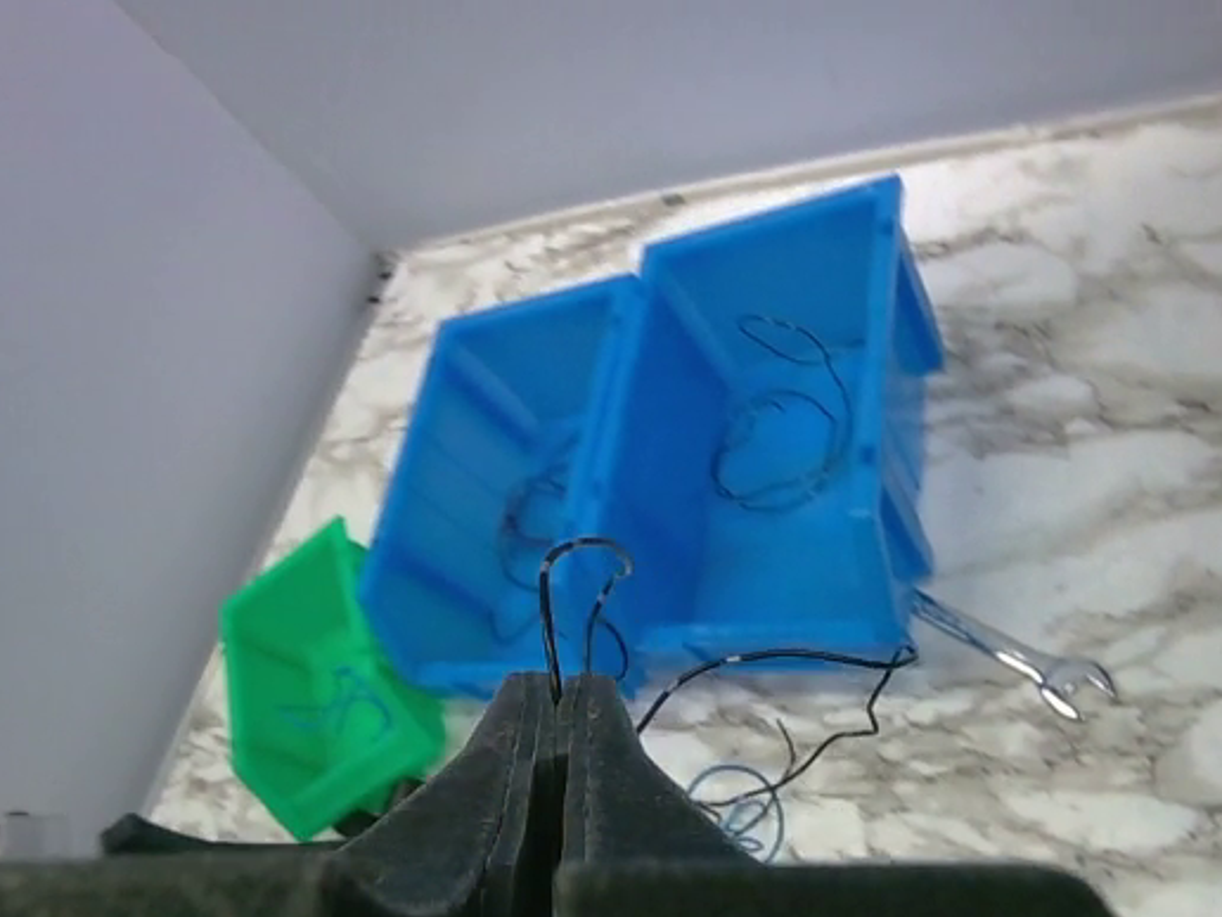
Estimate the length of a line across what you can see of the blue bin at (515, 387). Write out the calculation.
Real size: about 25.1 cm
Edge pixels: (434, 691), (535, 298)
Size in the image = sqrt((535 - 434)^2 + (691 - 298)^2) = 406 px
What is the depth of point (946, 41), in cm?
56.8
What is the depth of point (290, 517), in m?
0.813
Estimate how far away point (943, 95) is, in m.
0.602
